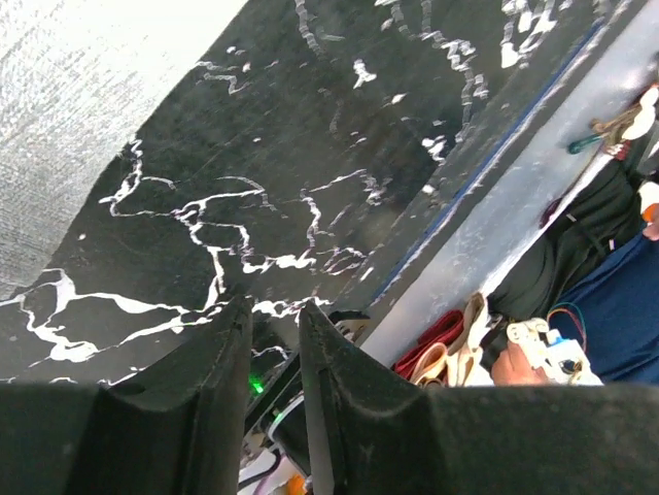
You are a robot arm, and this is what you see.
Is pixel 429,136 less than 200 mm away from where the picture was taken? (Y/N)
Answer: N
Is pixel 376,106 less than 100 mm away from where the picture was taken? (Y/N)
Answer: N
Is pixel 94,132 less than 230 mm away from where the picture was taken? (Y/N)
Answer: Y
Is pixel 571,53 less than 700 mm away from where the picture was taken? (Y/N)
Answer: Y
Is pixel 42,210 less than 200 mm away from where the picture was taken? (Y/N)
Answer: Y
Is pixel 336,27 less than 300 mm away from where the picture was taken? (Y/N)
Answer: Y
